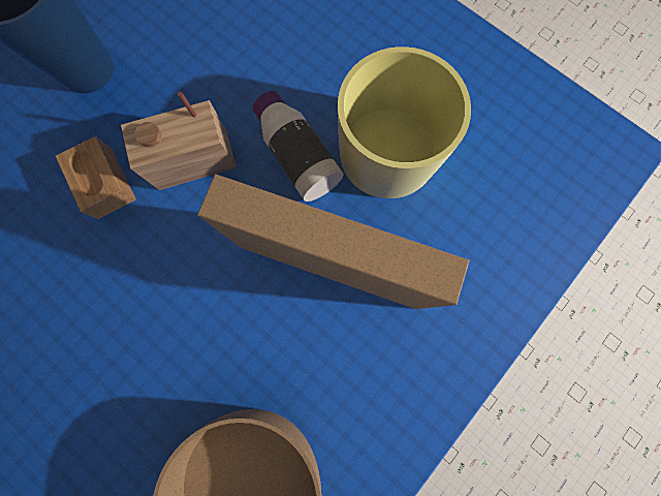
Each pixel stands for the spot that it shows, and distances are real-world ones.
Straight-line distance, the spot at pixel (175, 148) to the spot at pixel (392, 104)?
0.21 m
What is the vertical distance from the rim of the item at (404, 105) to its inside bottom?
0.08 m
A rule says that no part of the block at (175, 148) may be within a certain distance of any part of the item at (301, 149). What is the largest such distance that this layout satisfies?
0.03 m
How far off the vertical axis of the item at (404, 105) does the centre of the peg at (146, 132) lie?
0.22 m
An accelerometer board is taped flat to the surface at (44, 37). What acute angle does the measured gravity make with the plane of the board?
7°
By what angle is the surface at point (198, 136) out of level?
0°
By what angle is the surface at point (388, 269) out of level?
0°
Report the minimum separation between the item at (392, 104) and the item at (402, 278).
0.06 m
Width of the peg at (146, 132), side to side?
0.02 m
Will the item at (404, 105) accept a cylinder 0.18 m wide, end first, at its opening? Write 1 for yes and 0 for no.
0
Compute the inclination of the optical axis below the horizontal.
79°
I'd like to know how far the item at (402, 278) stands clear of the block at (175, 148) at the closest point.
0.06 m
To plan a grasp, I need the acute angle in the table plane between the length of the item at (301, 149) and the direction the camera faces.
33°
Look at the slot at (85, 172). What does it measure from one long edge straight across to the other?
0.02 m
